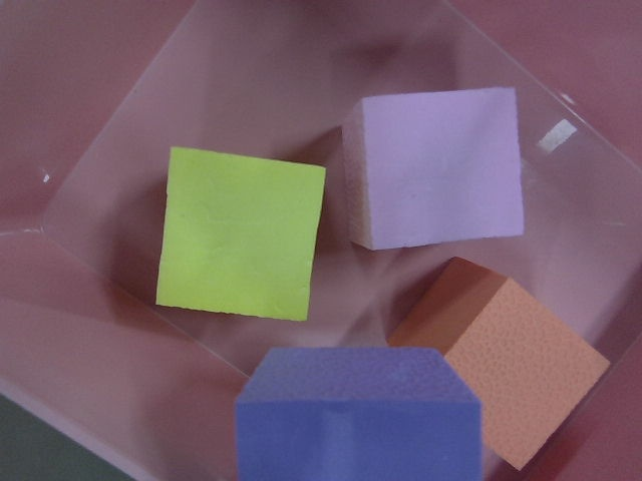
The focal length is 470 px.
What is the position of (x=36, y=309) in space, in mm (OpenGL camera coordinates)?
(-113, -26, -184)

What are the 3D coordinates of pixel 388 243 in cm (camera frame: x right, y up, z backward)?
(2.7, 0.0, -18.6)

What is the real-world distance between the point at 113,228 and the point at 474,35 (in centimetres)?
21.0

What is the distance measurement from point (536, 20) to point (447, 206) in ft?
0.334

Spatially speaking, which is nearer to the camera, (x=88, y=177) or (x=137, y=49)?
(x=137, y=49)

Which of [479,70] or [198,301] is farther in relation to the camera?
[479,70]

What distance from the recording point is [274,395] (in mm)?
104

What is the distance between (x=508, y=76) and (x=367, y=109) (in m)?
0.106

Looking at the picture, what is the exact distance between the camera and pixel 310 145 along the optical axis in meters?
0.240

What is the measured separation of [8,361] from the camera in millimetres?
152

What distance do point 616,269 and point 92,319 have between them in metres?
0.270

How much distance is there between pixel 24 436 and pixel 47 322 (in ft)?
0.368

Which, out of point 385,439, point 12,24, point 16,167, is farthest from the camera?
point 16,167

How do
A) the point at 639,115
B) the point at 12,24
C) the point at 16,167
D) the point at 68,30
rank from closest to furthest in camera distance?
the point at 12,24, the point at 68,30, the point at 16,167, the point at 639,115

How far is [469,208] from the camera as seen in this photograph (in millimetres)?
187

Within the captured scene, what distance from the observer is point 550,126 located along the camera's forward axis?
0.246 metres

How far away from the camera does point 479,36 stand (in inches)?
9.43

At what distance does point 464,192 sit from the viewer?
18.6 centimetres

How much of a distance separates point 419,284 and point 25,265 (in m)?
0.190

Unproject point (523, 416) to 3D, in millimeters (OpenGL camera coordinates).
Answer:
(84, -73, -194)

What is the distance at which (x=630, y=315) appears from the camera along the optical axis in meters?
0.261

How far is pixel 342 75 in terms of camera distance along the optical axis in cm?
23.7

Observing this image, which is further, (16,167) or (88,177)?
(88,177)
